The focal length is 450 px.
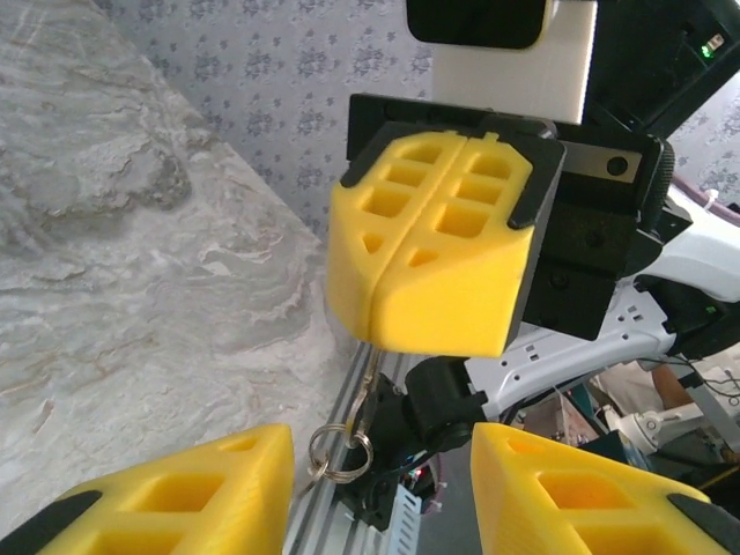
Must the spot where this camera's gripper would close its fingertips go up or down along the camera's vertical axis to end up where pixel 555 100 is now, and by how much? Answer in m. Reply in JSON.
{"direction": "up", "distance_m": 0.084}

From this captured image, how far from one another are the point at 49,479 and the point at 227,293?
0.820 ft

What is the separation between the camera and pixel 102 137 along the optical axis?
0.50 metres

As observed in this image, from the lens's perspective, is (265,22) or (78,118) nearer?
(78,118)

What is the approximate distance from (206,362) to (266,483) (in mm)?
382

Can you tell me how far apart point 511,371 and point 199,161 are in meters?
0.48

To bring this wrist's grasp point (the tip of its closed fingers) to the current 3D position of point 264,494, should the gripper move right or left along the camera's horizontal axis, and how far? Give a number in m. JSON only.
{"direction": "left", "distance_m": 0.019}

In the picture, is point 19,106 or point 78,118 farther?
point 78,118

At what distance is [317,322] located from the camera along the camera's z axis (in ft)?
1.97

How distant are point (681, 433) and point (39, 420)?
52.75 inches

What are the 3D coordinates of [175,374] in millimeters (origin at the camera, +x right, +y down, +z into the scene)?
(-169, 85, 397)

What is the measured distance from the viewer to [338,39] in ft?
2.08

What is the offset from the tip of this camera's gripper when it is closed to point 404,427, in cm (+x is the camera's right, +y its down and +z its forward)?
(3.6, 12.0, 37.4)

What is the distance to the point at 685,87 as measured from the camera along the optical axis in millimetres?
174

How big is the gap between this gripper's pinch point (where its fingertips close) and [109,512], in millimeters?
49

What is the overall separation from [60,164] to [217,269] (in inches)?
7.14

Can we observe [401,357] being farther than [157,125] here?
Yes

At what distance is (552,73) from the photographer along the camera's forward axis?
0.12m

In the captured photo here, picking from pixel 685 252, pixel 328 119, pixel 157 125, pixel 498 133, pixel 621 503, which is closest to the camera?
pixel 621 503

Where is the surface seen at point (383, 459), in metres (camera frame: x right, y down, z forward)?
(0.017, 0.196, 0.486)

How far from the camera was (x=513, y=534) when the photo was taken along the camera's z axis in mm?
67

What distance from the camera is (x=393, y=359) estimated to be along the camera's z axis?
0.68 m

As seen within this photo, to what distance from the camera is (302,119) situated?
0.69 m

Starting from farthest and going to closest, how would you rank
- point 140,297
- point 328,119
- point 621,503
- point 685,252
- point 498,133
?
1. point 328,119
2. point 140,297
3. point 685,252
4. point 498,133
5. point 621,503

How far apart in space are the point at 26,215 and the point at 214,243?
19.2 centimetres

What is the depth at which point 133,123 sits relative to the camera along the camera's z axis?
21.87 inches

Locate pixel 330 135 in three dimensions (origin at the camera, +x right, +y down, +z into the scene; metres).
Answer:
(-0.057, -0.215, 0.687)
